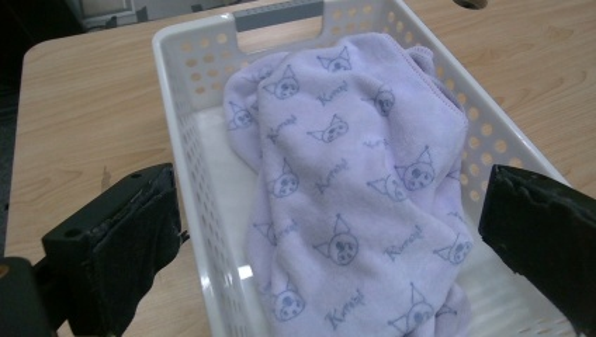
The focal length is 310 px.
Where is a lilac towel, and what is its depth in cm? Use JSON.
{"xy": [349, 131], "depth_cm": 20.8}
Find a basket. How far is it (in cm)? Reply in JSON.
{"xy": [200, 55], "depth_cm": 25.6}
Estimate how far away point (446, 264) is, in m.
0.184
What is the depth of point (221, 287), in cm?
16.6
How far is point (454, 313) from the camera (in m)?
0.210
